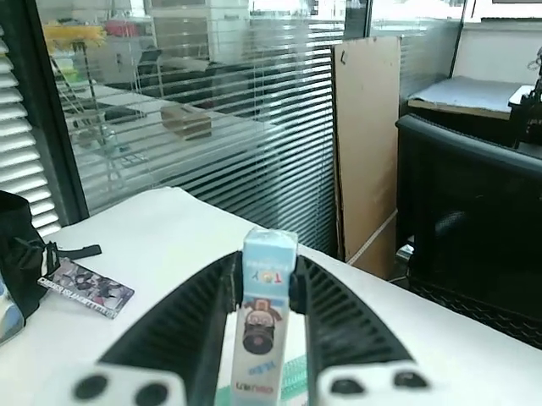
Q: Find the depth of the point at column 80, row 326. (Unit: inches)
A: Around 17.6 inches.
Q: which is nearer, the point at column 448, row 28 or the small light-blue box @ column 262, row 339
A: The small light-blue box @ column 262, row 339.
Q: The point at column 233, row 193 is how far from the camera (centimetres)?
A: Around 90.5 centimetres.
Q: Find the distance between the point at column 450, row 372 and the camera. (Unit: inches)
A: Around 15.4 inches.
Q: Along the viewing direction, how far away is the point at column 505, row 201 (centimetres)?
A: Around 44.4 centimetres.
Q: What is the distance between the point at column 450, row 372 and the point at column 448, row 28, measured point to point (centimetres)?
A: Around 146.5 centimetres.
